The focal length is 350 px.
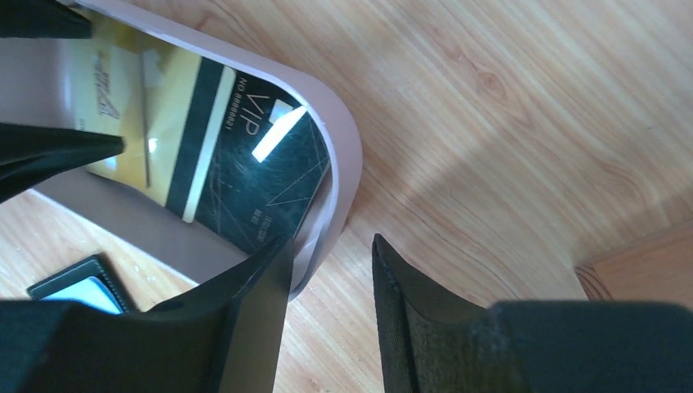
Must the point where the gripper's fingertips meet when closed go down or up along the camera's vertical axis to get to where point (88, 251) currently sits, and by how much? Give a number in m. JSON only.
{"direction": "down", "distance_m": 0.021}

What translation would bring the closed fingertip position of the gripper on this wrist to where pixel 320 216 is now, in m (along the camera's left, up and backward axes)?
(0.005, 0.009, -0.013)

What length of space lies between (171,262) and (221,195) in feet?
0.134

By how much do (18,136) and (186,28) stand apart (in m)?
0.076

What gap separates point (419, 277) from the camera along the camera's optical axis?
0.095 meters

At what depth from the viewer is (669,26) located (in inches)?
4.48

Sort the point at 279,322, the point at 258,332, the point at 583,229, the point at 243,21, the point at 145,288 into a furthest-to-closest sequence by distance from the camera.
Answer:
the point at 145,288 → the point at 243,21 → the point at 583,229 → the point at 279,322 → the point at 258,332

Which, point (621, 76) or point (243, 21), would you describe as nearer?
point (621, 76)

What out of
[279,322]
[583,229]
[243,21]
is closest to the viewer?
[279,322]

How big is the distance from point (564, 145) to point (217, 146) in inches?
5.80

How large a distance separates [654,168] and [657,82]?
1.18 inches

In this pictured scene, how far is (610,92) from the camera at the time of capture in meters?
0.124

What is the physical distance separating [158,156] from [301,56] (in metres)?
0.089

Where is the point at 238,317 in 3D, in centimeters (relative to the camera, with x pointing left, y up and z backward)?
(2.2, -2.5, -7.3)

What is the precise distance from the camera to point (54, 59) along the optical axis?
184 millimetres

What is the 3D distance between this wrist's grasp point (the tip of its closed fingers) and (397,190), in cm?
3.9

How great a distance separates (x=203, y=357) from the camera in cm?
5.7

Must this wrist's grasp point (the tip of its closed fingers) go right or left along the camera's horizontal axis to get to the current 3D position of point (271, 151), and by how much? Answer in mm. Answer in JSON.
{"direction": "left", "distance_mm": 26}

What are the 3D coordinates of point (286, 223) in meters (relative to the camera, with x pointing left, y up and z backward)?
(0.027, -0.014, -0.167)

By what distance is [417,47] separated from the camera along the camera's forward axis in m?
0.140

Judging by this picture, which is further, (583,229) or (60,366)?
(583,229)

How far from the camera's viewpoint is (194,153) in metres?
0.171

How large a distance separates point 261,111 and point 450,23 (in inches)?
3.32

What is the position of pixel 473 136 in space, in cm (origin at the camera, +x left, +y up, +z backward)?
(-5.3, 2.4, -14.3)

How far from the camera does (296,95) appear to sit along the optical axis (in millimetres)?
132

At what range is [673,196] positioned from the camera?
0.127 metres

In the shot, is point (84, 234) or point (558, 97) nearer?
point (558, 97)
